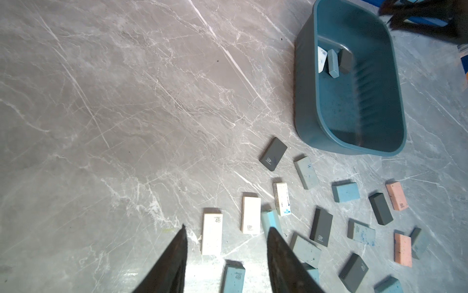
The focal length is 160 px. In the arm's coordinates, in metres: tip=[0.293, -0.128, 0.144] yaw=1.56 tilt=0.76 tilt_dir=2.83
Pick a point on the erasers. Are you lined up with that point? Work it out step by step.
Erasers: pixel (211, 233)
Spot straight below the gripper: (201, 209)
Gap right in the image ≈ 0.012 m
Gap up in the image ≈ -0.027 m
Image right, in the arm's axes = (cos(yaw), sin(yaw)) = (cos(1.56), sin(1.56)) = (0.011, 1.000)
Image up, in the arm's axes = (-sin(yaw), cos(yaw)) = (-1.000, 0.011)
Move = gap right · image right + gap up · image up = 0.012 · (0.011, 1.000) + (-0.027) · (-1.000, 0.011) = (0.027, 0.012) m
Target = tip + move = (0.293, -0.128) + (0.027, 0.012) = (0.320, -0.116) m
Length of the move = √(0.027² + 0.012²) = 0.030 m
Lined up (within 0.02 m)? 0.030 ≥ 0.02, so no
